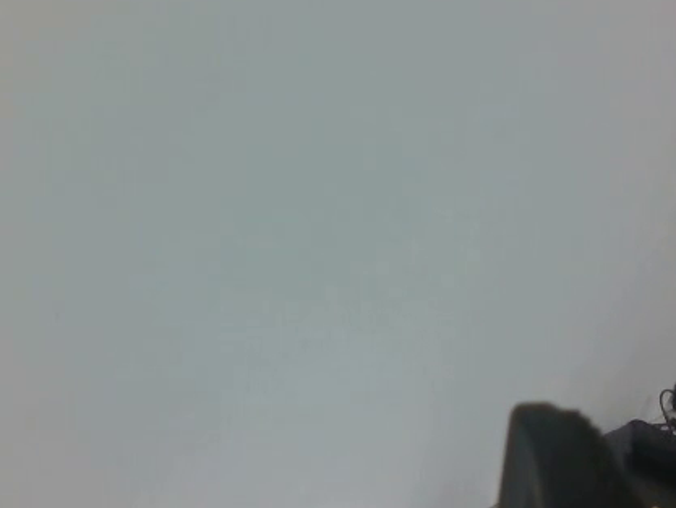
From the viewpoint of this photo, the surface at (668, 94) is 108.3 centimeters away.
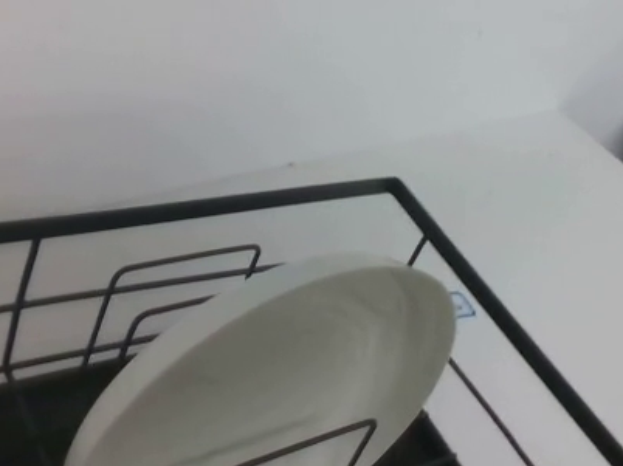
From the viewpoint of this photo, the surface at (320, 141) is 71.9 centimeters away.
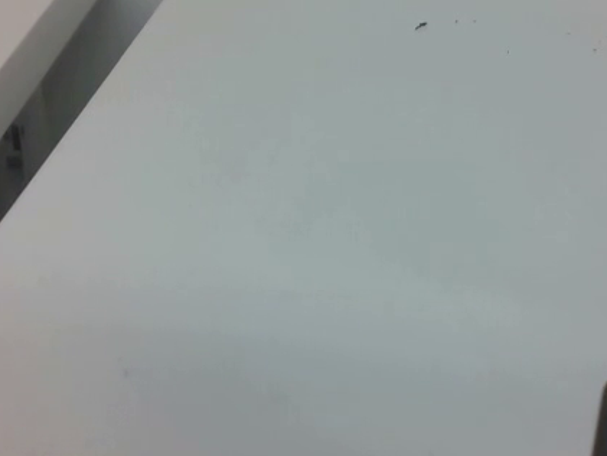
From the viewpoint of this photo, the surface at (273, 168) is 40.2 centimeters away.
